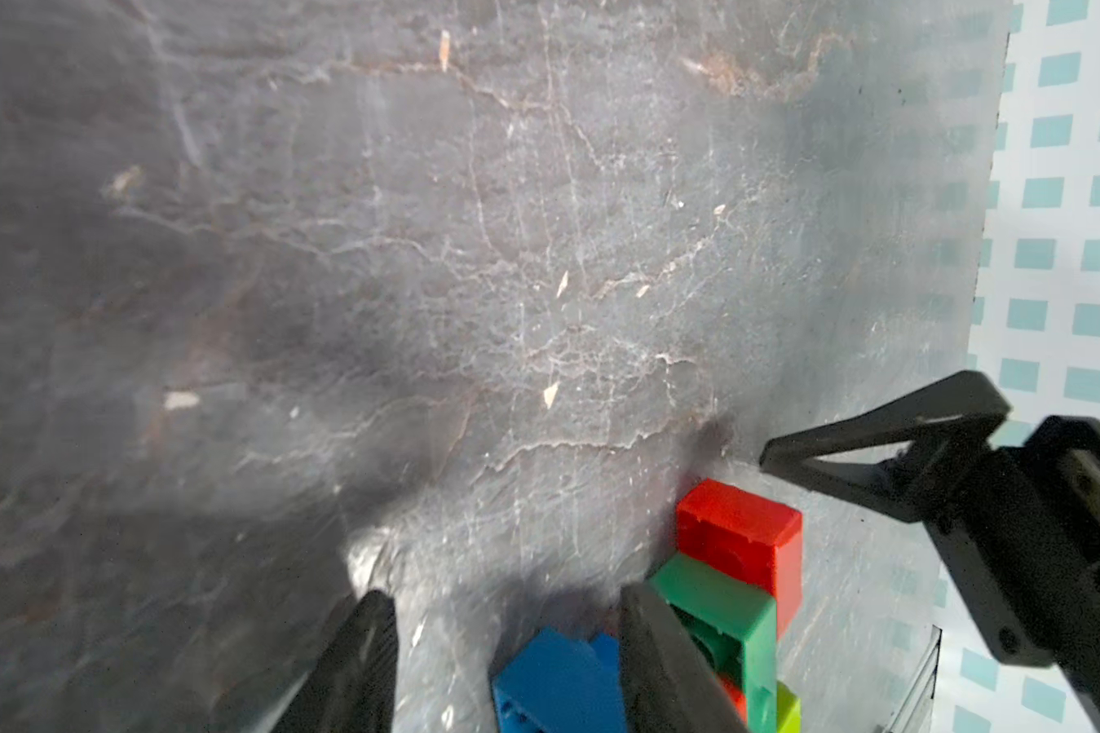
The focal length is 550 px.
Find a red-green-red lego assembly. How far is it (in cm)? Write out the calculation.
Position in the image: (739, 532)
Edge pixels: (726, 574), (784, 505)
Size in pixels = √((784 - 726)² + (574 - 505)²) = 90 px
Physical size ≈ 2.8 cm
Depth = focal length · physical size / size in pixels = 550 · 2.8 / 90 = 17.1 cm
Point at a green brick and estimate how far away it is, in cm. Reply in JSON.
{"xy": [723, 609], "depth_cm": 15.8}
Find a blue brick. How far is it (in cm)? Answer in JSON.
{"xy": [555, 691], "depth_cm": 12.2}
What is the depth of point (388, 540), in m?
0.102
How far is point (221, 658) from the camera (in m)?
0.083
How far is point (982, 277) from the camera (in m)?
0.607
